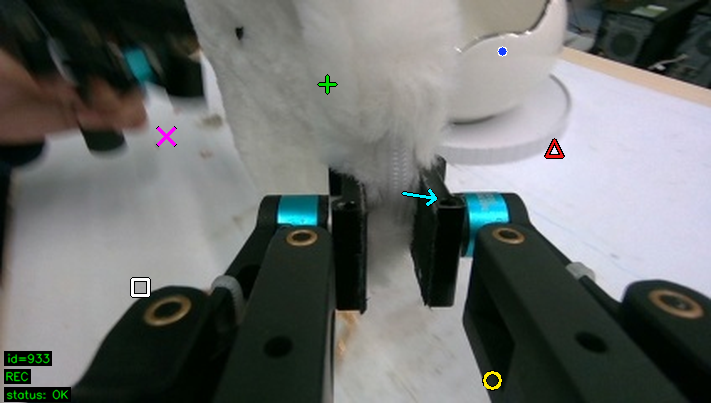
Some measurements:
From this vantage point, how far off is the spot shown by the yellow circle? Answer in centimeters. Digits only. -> 7.2
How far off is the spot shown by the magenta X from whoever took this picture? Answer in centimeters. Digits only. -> 33.9
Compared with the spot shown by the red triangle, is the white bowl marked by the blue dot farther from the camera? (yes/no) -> No.
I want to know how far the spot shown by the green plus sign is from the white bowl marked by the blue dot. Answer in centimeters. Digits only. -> 16.5
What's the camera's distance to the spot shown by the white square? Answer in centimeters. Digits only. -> 21.8
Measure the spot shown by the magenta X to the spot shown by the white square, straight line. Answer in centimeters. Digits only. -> 17.1
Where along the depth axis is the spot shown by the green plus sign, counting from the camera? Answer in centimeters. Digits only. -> 9.6
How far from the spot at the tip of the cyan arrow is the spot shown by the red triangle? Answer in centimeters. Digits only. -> 23.1
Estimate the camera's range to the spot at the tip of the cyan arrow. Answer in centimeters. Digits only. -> 9.0
